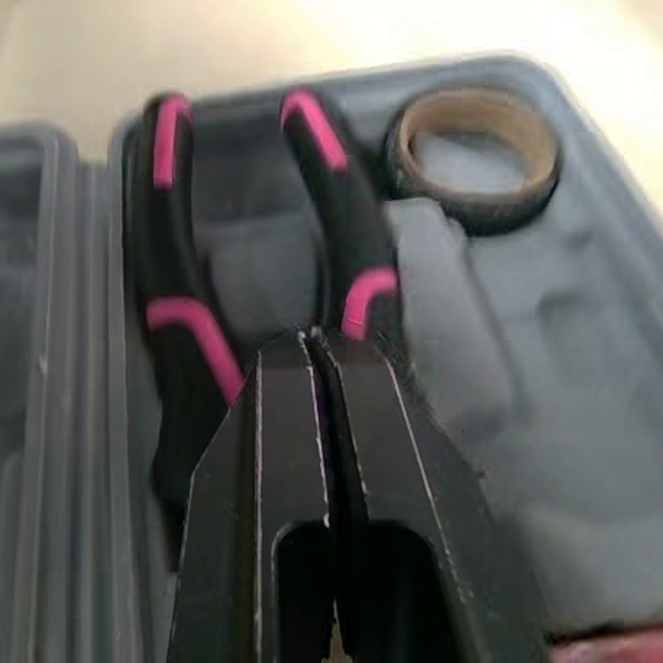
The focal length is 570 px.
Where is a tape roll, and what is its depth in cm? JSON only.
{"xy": [461, 110], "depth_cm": 14.7}
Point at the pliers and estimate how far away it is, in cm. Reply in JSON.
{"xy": [200, 359], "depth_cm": 10.4}
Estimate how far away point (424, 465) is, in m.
0.061
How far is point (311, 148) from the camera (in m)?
0.132
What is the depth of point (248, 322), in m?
0.127
